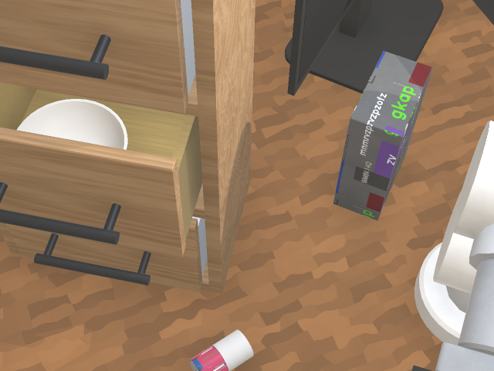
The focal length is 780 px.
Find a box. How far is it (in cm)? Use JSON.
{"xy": [380, 134], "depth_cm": 81.6}
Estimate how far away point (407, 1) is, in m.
1.140
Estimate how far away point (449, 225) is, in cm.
82.5
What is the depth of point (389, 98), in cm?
83.2
